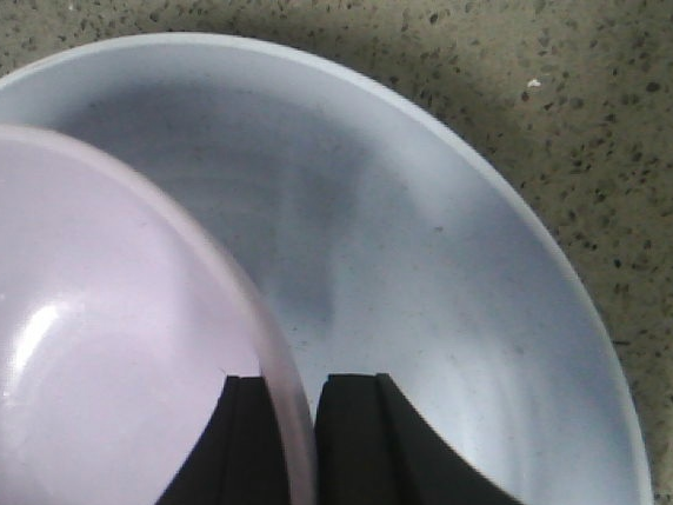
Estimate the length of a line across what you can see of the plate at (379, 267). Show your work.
True size ≈ 15.9 cm
Endpoints: (90, 45), (649, 474)
Size in the image = sqrt((649 - 90)^2 + (474 - 45)^2) = 705 px
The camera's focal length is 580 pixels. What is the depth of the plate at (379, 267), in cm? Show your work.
Distance from the camera = focal length * true size / size in the image = 580 * 15.9 / 705 = 13.1 cm
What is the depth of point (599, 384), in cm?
11.8
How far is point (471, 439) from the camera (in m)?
0.14
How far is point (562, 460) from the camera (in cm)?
13.1
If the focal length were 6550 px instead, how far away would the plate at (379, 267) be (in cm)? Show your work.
Distance from the camera = focal length * true size / size in the image = 6550 * 15.9 / 705 = 147.7 cm
